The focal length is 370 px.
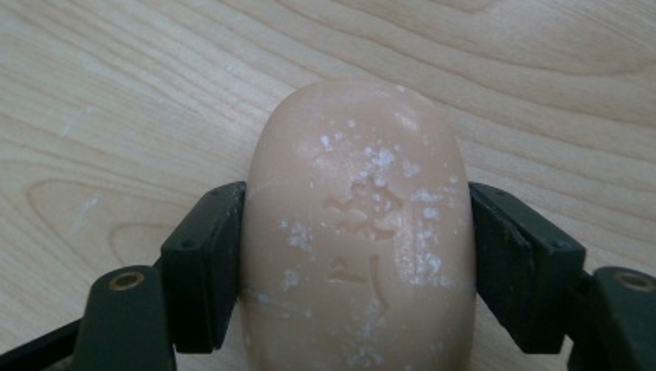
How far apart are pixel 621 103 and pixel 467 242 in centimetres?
8.6

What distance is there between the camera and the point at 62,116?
0.378 ft

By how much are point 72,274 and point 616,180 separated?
0.165 m

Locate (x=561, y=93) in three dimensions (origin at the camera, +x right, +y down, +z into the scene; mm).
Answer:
(75, -30, 117)

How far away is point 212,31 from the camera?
12.1 centimetres

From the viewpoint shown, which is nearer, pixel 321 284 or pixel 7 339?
pixel 321 284

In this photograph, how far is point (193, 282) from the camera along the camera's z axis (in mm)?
64

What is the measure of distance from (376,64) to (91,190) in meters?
0.098

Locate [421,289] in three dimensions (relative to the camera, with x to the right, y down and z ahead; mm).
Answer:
(18, 20, 68)

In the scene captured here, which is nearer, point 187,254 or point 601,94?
point 187,254

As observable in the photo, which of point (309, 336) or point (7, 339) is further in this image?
point (7, 339)

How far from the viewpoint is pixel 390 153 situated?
7.4cm

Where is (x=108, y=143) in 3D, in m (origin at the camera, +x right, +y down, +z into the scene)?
(-0.069, -0.013, 0.113)

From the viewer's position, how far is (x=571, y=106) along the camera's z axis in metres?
0.116

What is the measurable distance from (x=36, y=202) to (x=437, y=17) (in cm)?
14.0

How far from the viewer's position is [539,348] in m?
0.068

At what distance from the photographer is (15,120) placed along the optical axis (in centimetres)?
11.5

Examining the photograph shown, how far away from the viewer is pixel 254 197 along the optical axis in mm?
78

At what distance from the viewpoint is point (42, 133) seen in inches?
4.49

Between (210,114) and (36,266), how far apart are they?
6.8 centimetres

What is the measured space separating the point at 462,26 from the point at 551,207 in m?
0.065
